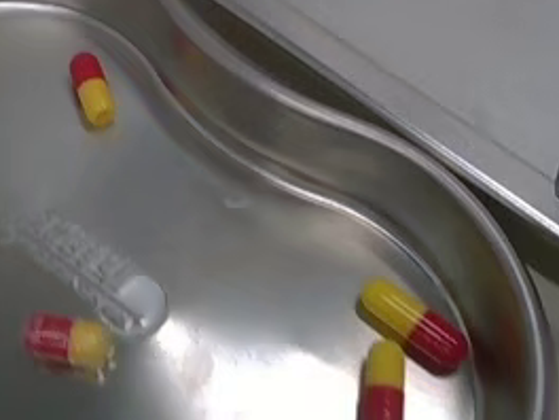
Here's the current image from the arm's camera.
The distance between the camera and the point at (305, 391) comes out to 165 mm.
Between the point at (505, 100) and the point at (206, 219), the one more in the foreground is the point at (206, 219).
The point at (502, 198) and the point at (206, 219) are 60 mm apart.
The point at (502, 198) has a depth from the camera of 166 mm.
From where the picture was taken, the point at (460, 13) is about 227 mm away.
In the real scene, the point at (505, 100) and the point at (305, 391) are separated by 92 mm, point to point.
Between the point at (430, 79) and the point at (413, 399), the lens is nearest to the point at (413, 399).
